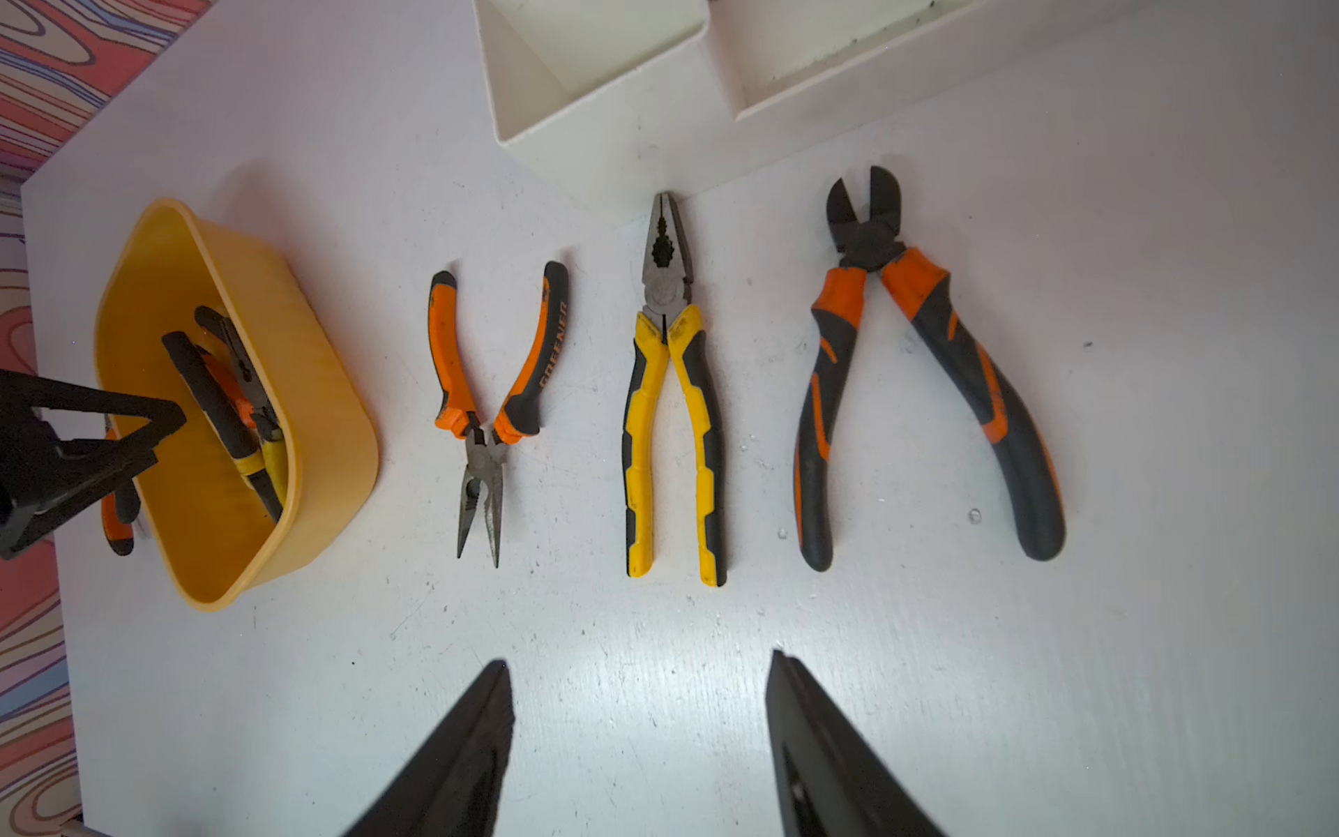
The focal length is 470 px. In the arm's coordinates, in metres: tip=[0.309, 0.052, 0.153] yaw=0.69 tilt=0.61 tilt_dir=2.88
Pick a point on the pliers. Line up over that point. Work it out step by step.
Pliers: at (867, 242)
Spot straight below the gripper: (768, 535)
Error right in the picture ≈ 0.044 m
Error up in the picture ≈ 0.123 m
Picture right, in the arm's axes = (cos(yaw), sin(yaw)) = (cos(0.69), sin(0.69)) = (0.771, 0.637)
Picture up, in the arm's axes = (-sin(yaw), cos(yaw)) = (-0.637, 0.771)
Move = error right × picture right + error up × picture up = 0.044 × (0.771, 0.637) + 0.123 × (-0.637, 0.771) = (-0.044, 0.123) m
New position = tip + move = (0.309, 0.052) + (-0.044, 0.123) = (0.265, 0.175) m
Length of the move = √((-0.044)² + 0.123²) = 0.131 m
Already lined up (within 0.02 m)? 0.131 ≥ 0.02, so no
